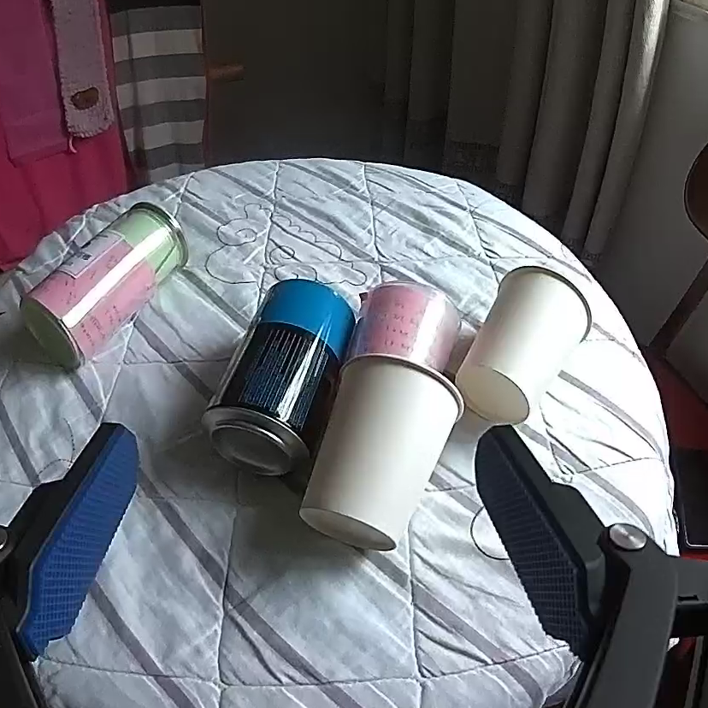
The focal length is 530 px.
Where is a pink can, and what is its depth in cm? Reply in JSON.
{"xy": [404, 325], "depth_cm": 30.7}
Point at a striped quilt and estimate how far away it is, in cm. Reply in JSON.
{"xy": [314, 609], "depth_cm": 23.2}
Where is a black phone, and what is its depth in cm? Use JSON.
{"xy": [702, 498], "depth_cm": 53.2}
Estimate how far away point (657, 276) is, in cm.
77.1
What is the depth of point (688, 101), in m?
0.619
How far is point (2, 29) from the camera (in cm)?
85.8
